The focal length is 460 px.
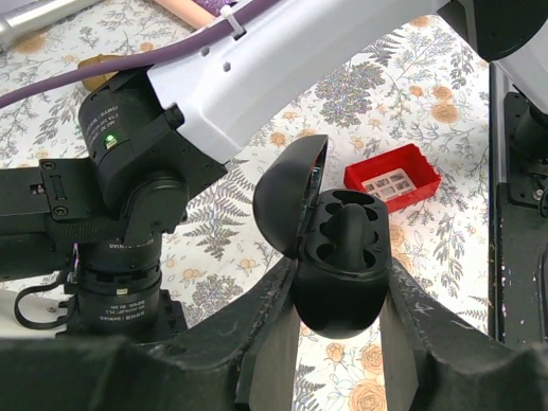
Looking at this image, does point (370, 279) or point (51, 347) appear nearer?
point (51, 347)

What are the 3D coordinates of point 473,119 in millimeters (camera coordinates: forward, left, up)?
(615, -283, 124)

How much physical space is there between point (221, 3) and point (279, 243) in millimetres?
684

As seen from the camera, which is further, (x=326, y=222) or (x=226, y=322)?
(x=326, y=222)

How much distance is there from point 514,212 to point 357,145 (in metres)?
0.216

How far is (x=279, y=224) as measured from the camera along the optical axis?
0.107m

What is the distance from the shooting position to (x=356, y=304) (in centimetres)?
10.5

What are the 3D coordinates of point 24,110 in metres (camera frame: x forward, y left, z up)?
(0.647, 0.320, 0.123)

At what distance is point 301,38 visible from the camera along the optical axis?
251 millimetres

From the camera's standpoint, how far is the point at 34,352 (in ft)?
0.122

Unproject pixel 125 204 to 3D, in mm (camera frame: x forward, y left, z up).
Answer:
(289, 87, 0)

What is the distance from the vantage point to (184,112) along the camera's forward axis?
259 millimetres

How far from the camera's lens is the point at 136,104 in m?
0.279

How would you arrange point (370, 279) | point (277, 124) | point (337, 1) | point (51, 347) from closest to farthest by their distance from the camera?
1. point (51, 347)
2. point (370, 279)
3. point (337, 1)
4. point (277, 124)

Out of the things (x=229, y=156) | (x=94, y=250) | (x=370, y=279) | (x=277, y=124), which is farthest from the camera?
(x=277, y=124)

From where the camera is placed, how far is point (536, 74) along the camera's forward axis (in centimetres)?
37.6

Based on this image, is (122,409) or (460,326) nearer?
(122,409)

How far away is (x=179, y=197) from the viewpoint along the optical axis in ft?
0.945

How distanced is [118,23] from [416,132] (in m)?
0.486

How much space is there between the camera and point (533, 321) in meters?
0.451

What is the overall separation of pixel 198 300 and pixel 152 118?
260 millimetres

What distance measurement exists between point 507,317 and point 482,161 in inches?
8.51
